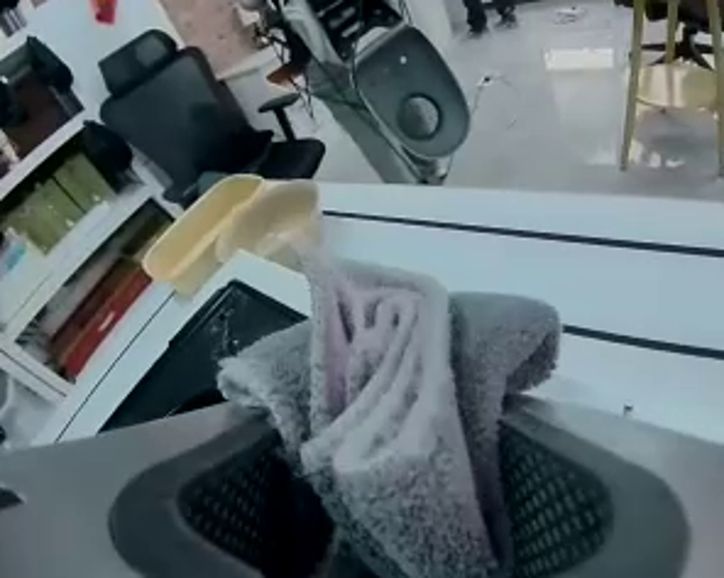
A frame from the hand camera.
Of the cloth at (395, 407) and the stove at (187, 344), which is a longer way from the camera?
That's the stove.

